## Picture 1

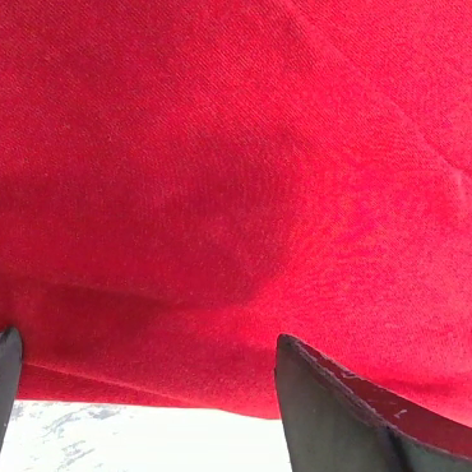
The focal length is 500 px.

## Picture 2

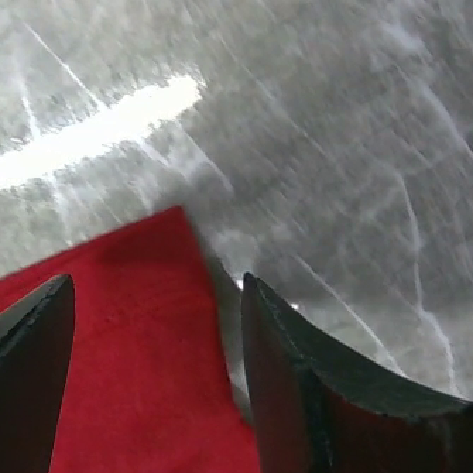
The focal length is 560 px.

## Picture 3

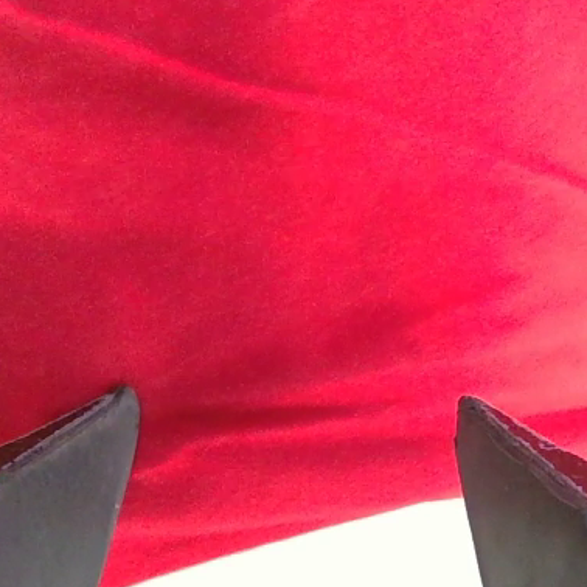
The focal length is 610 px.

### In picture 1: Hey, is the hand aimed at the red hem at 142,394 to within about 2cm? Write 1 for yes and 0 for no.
0

